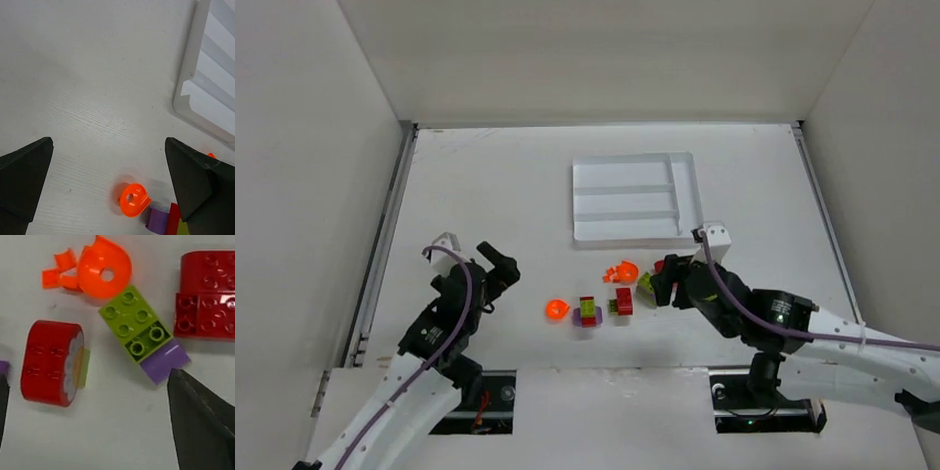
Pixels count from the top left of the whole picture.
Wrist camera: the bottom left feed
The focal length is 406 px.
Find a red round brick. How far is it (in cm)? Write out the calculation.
Location: (52, 363)
Opposite edges: (45, 401), (59, 322)
Size in the image = √((59 - 45)² + (401 - 322)²) = 80 px
True size ≈ 5.9 cm
Distance from the camera = focal length · true size / size in the image = 406 · 5.9 / 80 = 29.9 cm
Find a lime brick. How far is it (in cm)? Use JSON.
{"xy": [136, 323], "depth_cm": 27.6}
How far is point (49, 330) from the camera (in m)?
0.30
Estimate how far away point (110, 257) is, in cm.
33.2
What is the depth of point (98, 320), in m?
0.34
